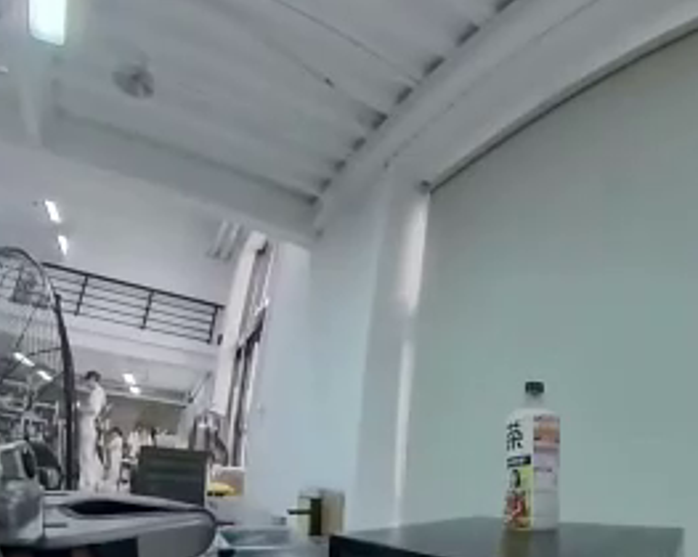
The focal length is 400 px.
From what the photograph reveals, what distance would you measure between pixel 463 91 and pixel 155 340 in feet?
25.953

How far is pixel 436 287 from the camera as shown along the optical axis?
6.946ft

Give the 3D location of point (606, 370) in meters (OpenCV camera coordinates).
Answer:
(0.775, 0.255, 1.032)

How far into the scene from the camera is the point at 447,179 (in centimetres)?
241.1

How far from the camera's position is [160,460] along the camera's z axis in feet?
9.846

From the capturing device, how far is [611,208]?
123.3cm

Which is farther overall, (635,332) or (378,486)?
(378,486)

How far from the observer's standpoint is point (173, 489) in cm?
289.4

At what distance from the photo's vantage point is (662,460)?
75.6 centimetres

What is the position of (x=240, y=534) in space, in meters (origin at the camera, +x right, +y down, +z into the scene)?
(-0.581, 1.105, 1.689)

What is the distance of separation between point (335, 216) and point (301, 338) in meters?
0.960

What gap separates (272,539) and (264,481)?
5.901 feet

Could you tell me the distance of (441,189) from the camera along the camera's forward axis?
2.426m

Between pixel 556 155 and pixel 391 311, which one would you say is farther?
pixel 391 311

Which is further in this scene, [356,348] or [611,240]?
[356,348]

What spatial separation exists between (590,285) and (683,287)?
13.69 inches

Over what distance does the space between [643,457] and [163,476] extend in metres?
3.240

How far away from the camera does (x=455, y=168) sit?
7.706 ft

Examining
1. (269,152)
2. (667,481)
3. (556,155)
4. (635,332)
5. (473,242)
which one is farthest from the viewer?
(269,152)

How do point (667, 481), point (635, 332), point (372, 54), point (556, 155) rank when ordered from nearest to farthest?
point (667, 481) < point (635, 332) < point (556, 155) < point (372, 54)

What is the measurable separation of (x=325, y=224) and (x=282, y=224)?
1.174 ft

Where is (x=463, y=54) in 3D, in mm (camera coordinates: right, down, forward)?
(495, -1185, 2025)

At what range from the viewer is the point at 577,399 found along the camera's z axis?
3.589 feet
